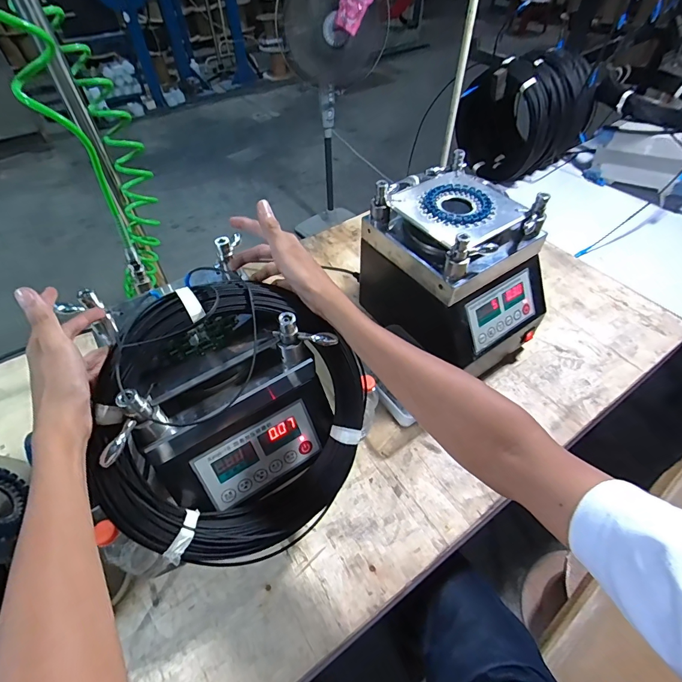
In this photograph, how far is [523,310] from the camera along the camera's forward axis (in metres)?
0.66

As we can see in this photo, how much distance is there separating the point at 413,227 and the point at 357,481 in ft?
1.37

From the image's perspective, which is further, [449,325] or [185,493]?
[449,325]

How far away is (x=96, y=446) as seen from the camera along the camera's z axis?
0.36 meters

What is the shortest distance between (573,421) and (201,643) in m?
0.66

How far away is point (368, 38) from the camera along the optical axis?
1.53 m

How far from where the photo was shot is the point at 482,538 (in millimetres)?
1207

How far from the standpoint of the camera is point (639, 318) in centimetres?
81.0

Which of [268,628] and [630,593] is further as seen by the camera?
[268,628]

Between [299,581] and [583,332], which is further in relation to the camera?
[583,332]

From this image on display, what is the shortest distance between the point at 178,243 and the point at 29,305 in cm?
213.3

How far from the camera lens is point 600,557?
0.26 metres

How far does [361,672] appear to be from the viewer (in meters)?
1.04

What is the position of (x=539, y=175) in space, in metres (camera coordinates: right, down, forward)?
(0.658, -0.548, 1.270)

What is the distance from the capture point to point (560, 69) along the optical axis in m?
1.08

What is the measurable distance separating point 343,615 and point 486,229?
58.0cm

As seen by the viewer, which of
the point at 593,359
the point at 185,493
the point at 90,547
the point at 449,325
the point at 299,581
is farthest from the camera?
the point at 593,359

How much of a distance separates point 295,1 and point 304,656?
2.04m

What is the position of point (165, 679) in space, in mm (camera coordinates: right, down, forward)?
(-212, 410, 463)

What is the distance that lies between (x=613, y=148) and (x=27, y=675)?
1545 millimetres

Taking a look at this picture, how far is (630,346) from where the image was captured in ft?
2.52

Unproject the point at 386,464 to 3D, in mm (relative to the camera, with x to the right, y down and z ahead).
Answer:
(75, 203, 627)

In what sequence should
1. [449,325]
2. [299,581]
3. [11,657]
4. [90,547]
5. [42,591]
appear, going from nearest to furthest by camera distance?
[11,657] → [42,591] → [90,547] → [299,581] → [449,325]
